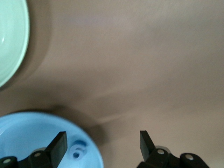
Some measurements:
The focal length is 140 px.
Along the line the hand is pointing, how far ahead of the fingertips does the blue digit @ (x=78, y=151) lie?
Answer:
4.0 cm.
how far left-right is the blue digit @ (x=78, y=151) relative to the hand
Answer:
4.2 cm to the left.
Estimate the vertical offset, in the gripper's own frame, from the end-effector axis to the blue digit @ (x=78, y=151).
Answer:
4.9 cm down.
